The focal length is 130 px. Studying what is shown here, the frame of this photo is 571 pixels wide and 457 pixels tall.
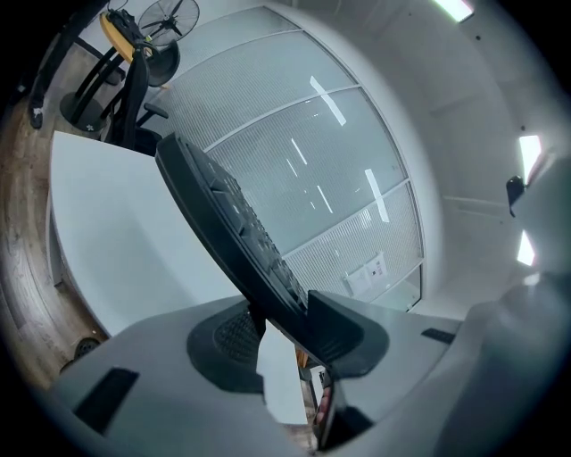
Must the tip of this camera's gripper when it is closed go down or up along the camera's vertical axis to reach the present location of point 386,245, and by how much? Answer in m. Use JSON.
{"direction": "down", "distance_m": 0.117}

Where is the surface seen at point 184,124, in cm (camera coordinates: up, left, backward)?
(85.8, 84.6, -79.1)

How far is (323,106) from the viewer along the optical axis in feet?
2.84

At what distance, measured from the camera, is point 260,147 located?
904mm

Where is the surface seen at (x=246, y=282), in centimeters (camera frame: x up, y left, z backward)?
(-3.5, 2.5, -8.0)

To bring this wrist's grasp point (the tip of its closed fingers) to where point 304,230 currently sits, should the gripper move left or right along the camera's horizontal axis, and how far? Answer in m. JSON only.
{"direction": "right", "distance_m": 0.136}

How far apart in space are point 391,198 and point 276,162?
1082 mm

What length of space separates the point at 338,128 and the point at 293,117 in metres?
0.38

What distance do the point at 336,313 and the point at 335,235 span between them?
1.07 m

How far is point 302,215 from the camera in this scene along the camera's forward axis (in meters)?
1.02

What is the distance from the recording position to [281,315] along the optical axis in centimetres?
8.8

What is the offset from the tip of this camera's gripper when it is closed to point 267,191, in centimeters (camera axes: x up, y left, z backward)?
(32.2, 14.9, -85.9)

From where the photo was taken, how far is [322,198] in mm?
1012

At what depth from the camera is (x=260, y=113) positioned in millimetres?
843

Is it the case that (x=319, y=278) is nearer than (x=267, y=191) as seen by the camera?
No

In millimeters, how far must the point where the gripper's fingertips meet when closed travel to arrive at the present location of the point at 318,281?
1158

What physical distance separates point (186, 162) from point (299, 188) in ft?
3.19

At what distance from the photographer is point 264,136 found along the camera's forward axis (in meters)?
0.89

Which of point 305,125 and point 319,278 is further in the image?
point 319,278

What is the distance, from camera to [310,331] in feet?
0.31

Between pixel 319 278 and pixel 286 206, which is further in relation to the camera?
pixel 319 278

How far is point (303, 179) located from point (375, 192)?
25.58 inches

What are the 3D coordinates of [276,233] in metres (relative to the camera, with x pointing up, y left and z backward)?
(-0.044, 0.078, -1.031)

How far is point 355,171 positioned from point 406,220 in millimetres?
785

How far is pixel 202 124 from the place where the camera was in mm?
813
